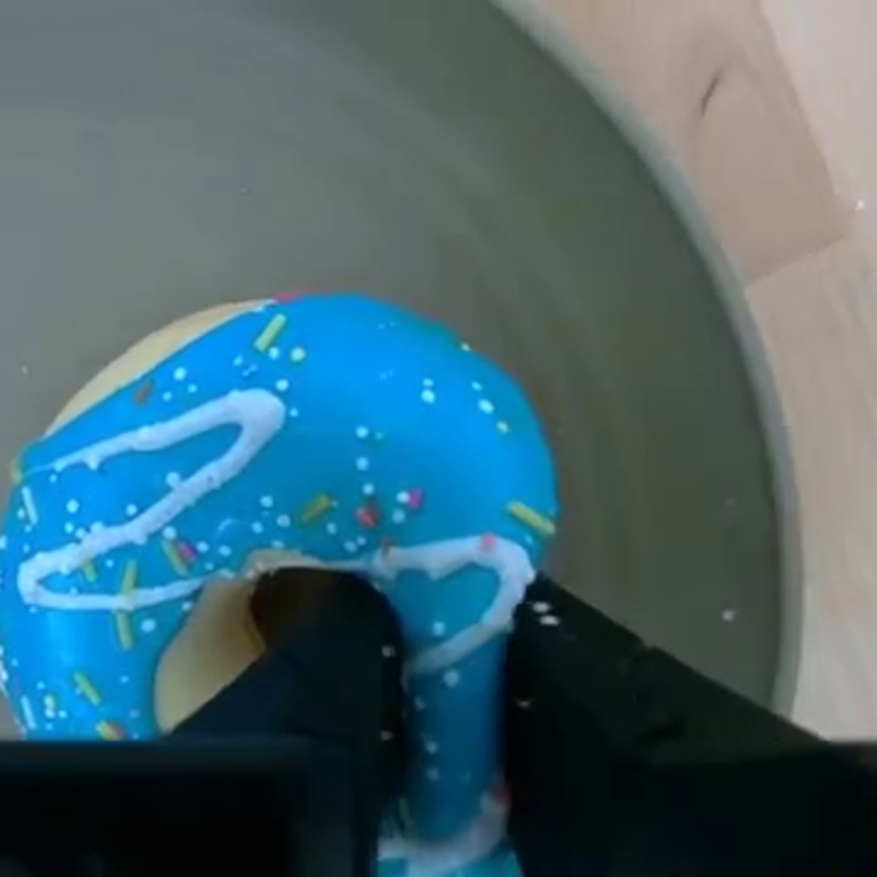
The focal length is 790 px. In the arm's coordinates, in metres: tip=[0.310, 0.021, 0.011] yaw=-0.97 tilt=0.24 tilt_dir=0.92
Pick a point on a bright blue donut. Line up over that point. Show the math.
Bright blue donut: at (278, 488)
Going straight down, the gripper lands at: (430, 574)
Gap right in the picture ≈ -0.017 m
Gap up in the picture ≈ 0.018 m
Picture right, in the arm's axes = (cos(yaw), sin(yaw)) = (cos(-0.97), sin(-0.97)) = (0.565, -0.825)
Picture up, in the arm's axes = (-sin(yaw), cos(yaw)) = (0.825, 0.565)
Move = gap right × picture right + gap up × picture up = -0.017 × (0.565, -0.825) + 0.018 × (0.825, 0.565) = (0.005, 0.024) m
New position = tip + move = (0.310, 0.021) + (0.005, 0.024) = (0.315, 0.045) m
Distance to move = √(0.005² + 0.024²) = 0.025 m
Lined up already (within 0.02 m)? 0.025 ≥ 0.02, so no
